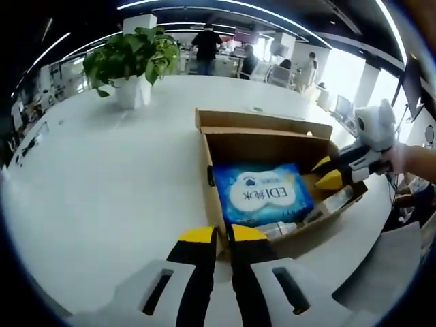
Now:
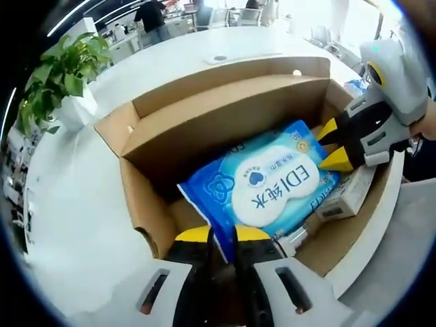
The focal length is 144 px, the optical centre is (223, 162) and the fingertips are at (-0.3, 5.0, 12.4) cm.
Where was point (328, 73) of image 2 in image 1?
[329, 136]
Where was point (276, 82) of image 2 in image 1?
[293, 134]
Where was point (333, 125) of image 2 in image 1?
[327, 159]
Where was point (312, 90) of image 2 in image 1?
[314, 144]
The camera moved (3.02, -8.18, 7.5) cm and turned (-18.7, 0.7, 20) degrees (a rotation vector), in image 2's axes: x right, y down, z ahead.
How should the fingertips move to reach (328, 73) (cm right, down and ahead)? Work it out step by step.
In image 1: (329, 136)
Lens distortion: too large to triangulate
Depth by eye ≈ 15.0 cm
Right of the camera ≈ 16.9 cm
Down from the camera ≈ -14.2 cm
From the fingertips = (right, down, depth) - fingertips = (16.9, -14.2, 15.0) - (-0.3, 5.0, 12.4) = (17.2, -19.2, 2.6) cm
If I closed now, would that point be between the fingertips? no
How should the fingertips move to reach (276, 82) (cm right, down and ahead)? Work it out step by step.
In image 1: (293, 134)
Lens distortion: too large to triangulate
Depth by eye ≈ 15.3 cm
Right of the camera ≈ 6.7 cm
Down from the camera ≈ -10.0 cm
From the fingertips = (right, down, depth) - fingertips = (6.7, -10.0, 15.3) - (-0.3, 5.0, 12.4) = (7.0, -15.0, 2.9) cm
If I closed now, would that point be between the fingertips? no
